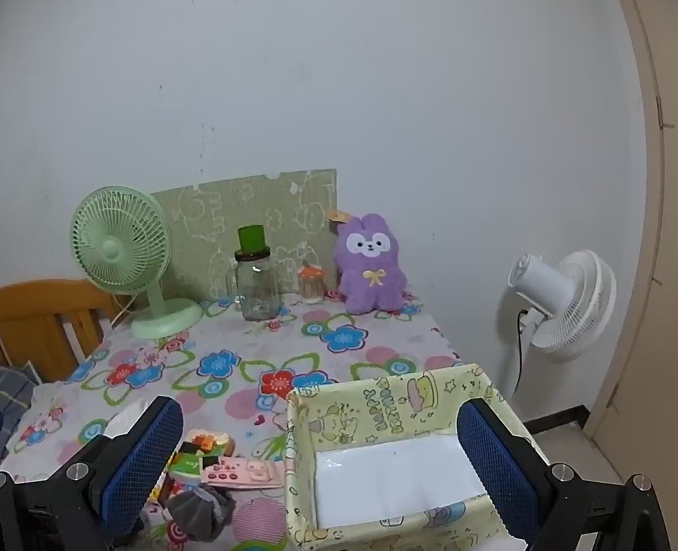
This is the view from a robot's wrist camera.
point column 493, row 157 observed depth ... 72.0cm
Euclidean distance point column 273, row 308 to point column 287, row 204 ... 23.6cm
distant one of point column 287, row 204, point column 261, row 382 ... point column 287, row 204
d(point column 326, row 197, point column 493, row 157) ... 42.6cm
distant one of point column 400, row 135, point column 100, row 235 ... point column 400, row 135
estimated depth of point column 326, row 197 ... 72.8cm
